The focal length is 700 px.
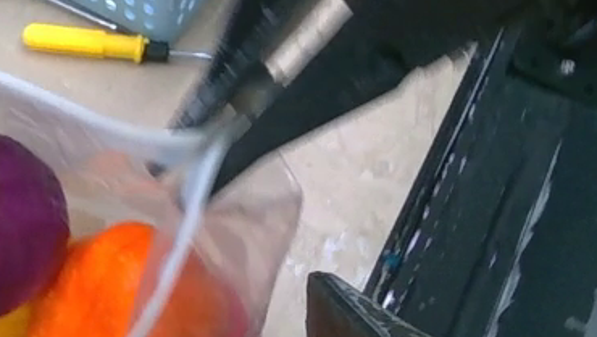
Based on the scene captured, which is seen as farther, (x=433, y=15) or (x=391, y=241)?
(x=391, y=241)

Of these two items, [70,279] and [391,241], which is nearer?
[70,279]

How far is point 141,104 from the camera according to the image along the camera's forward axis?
1.491ft

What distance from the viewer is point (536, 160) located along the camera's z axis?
0.497 metres

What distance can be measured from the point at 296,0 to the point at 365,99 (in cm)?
2.8

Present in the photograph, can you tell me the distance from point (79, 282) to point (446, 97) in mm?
330

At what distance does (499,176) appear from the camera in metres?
0.486

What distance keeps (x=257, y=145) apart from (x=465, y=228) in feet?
1.003

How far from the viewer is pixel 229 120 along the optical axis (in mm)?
184

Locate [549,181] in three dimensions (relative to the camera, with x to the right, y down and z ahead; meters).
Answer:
(0.159, 0.008, 0.490)

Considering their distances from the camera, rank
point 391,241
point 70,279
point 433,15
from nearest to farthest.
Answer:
point 433,15, point 70,279, point 391,241

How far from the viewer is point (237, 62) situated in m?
0.174

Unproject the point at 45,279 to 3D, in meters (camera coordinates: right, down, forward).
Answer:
(-0.093, 0.041, 0.245)

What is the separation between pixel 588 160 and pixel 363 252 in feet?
0.563

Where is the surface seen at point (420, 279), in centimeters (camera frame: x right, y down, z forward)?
(7.1, 6.7, 44.2)

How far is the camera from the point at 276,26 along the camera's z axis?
16.6cm

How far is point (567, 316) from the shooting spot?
1.469 ft

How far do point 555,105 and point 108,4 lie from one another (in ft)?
1.038

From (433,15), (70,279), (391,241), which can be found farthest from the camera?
(391,241)

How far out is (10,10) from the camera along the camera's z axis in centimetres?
46.4

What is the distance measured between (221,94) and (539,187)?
35.4 cm

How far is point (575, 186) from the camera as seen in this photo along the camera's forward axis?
0.493 m
